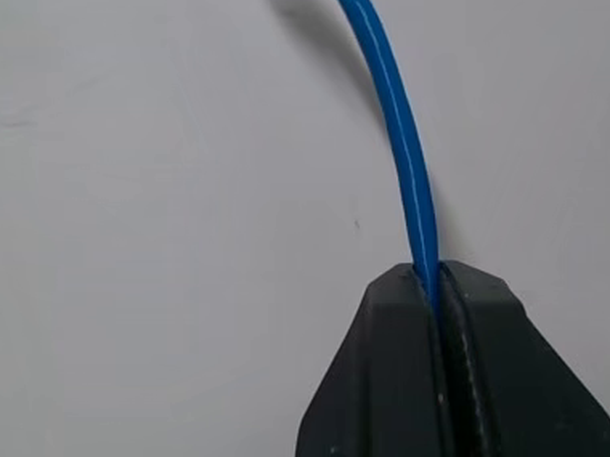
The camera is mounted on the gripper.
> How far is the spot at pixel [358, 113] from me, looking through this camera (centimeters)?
14.7 cm
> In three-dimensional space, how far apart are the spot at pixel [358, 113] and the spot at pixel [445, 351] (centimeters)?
8.2 cm
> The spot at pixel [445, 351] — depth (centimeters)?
7.7 cm
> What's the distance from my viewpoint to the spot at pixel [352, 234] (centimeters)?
13.0 cm
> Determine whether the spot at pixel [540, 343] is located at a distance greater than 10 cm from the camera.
no
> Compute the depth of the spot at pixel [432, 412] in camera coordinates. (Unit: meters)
0.063 m
